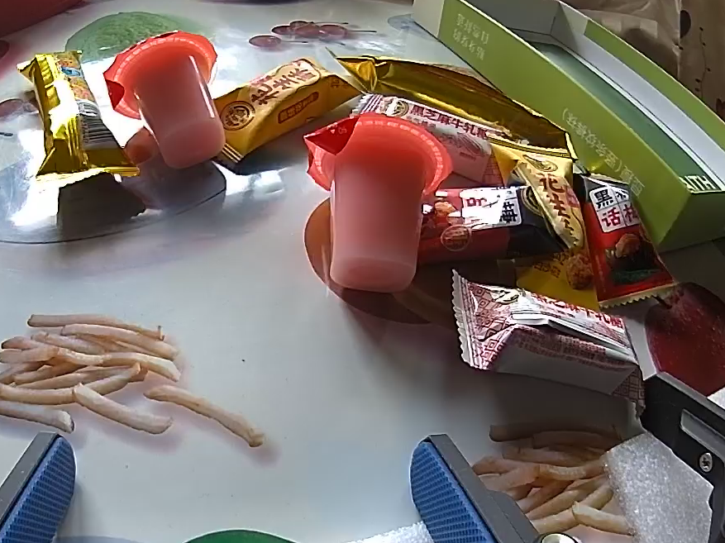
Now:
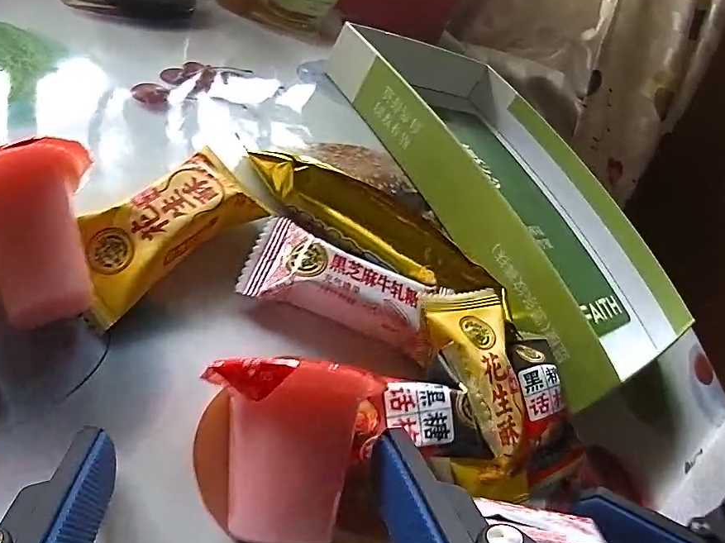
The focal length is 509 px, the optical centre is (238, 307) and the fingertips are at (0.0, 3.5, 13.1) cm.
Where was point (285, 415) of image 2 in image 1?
[362, 161]
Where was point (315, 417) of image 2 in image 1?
[389, 163]
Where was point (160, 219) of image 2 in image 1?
[272, 91]
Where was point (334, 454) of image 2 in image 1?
[409, 193]
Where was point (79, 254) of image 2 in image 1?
[211, 108]
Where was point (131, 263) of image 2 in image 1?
[253, 120]
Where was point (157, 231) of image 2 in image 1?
[270, 98]
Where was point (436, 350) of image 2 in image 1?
[507, 169]
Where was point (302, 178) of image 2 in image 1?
[383, 69]
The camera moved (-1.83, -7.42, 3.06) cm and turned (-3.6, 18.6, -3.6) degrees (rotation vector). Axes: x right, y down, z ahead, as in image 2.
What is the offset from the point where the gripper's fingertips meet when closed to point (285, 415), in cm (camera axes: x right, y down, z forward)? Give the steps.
Match in image 1: (362, 161)
Lens distortion: small
Without the rotation = (362, 161) rotated by (3.6, -18.6, 3.6) degrees = (205, 133)
Parallax in y = 133 - 415 = -282 px
Pixels from centre = 133 - 307 = -174 px
Depth = (focal length * move down - pixels from centre * move ahead) / parallax = (509 * (-7.42) - (-174) * 3.06) / (-282) = (-3776.78 - (-532.44)) / (-282) = -3244.34 / (-282) = 11.5 cm
Right of the camera = (x - centre x) * depth / focal length = (285 - 238) * 11.5 / 509 = 1.1 cm
Down from the camera = (y - centre y) * depth / focal length = (415 - 307) * 11.5 / 509 = 2.4 cm
Offset = (right, down, depth) - fingertips = (1.1, 2.4, 11.5) - (0.0, 3.5, 13.1) = (1.1, -1.1, -1.6) cm
Between the fingers? maybe
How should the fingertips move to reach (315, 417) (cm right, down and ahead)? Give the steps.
Match in image 1: (389, 163)
Lens distortion: small
Without the rotation = (389, 163) rotated by (3.6, -18.6, 3.6) degrees = (230, 139)
Parallax in y = 139 - 417 = -278 px
Pixels from centre = 139 - 307 = -168 px
Depth = (focal length * move down - pixels from centre * move ahead) / parallax = (509 * (-7.42) - (-168) * 3.06) / (-278) = (-3776.78 - (-514.08)) / (-278) = -3262.7 / (-278) = 11.7 cm
Right of the camera = (x - centre x) * depth / focal length = (315 - 238) * 11.7 / 509 = 1.8 cm
Down from the camera = (y - centre y) * depth / focal length = (417 - 307) * 11.7 / 509 = 2.5 cm
Offset = (right, down, depth) - fingertips = (1.8, 2.5, 11.7) - (0.0, 3.5, 13.1) = (1.8, -1.0, -1.4) cm
Between the fingers? maybe
